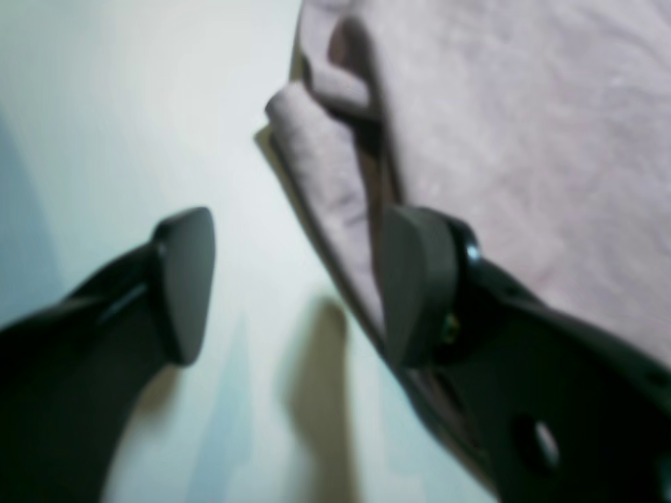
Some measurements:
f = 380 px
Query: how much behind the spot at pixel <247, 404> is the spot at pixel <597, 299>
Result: Relative to the spot at pixel <247, 404>, the spot at pixel <597, 299> is further back by 2.9 centimetres.
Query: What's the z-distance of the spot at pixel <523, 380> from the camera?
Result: The spot at pixel <523, 380> appears at a camera distance of 7.0 centimetres.
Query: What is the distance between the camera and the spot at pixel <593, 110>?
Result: Judging by eye, the spot at pixel <593, 110> is 18.2 centimetres from the camera.
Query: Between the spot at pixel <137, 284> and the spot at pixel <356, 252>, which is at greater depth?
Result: Comparing the spot at pixel <356, 252> and the spot at pixel <137, 284>, the more distant object is the spot at pixel <356, 252>.
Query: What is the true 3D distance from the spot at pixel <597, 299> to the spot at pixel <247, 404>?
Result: The actual distance between the spot at pixel <597, 299> and the spot at pixel <247, 404> is close to 14.7 centimetres.
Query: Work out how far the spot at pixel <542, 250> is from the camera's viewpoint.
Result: Measured from the camera, the spot at pixel <542, 250> is 16.5 centimetres away.
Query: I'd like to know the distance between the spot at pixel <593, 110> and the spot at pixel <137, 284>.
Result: The straight-line distance between the spot at pixel <593, 110> and the spot at pixel <137, 284> is 20.4 centimetres.
